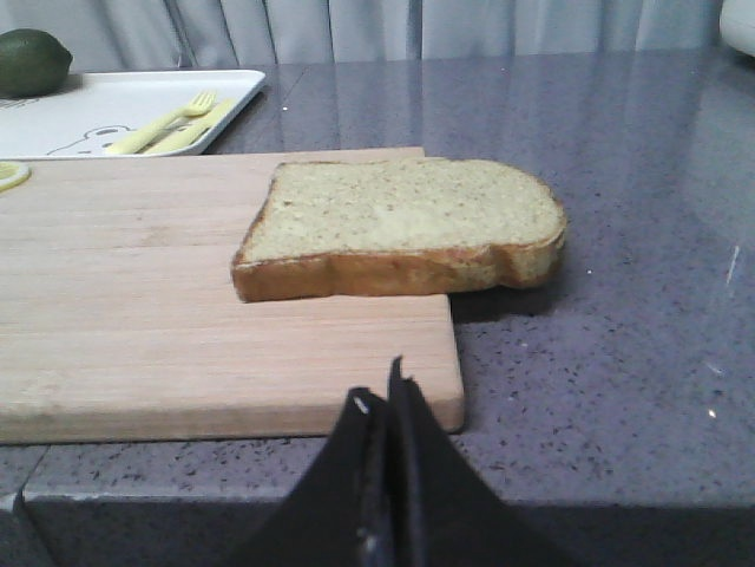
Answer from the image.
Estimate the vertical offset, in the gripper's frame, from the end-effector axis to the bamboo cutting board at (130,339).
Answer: It's 1.3 inches down in the gripper's frame.
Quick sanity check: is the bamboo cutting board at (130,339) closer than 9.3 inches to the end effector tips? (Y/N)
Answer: Y
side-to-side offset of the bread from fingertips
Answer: It's 0.5 inches to the right.
